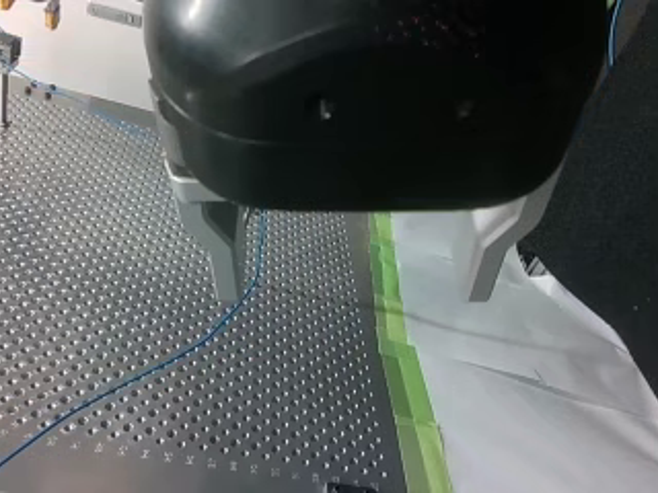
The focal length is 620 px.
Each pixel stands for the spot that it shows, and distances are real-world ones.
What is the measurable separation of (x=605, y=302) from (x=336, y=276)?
1.488 feet

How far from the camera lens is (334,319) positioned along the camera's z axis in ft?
2.56

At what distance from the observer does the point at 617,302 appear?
985 mm

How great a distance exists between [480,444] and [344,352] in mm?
181

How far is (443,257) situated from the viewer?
1.00 m

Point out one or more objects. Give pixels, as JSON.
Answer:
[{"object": "blue cable", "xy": [171, 360]}]

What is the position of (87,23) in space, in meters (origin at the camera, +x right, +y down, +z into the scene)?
(-0.536, -0.495, 1.388)

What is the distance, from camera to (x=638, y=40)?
3.223ft

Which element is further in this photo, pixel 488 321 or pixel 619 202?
pixel 619 202

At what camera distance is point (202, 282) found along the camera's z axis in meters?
0.75

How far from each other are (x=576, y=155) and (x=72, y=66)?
1.10 meters

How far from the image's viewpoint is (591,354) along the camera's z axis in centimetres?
92.4

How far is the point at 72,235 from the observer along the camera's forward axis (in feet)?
2.44

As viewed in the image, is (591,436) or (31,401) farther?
(591,436)

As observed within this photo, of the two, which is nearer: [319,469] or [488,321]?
[319,469]

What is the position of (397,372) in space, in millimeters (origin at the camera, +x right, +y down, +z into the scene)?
(82, 150, 740)

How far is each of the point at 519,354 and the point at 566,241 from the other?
281 millimetres

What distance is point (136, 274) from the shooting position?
2.380 feet
